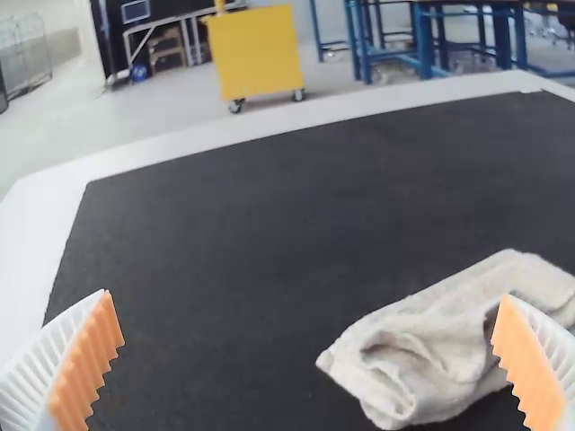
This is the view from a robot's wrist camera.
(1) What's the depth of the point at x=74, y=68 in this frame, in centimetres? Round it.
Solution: ~686 centimetres.
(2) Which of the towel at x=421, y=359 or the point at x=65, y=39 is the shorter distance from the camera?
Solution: The towel at x=421, y=359.
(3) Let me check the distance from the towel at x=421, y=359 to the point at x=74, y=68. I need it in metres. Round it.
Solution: ~8.07 metres.
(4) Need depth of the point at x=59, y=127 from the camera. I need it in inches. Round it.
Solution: ~189 inches.
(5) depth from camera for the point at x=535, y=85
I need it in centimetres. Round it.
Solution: ~103 centimetres.
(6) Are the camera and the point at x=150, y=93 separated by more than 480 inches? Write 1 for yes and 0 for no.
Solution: 0
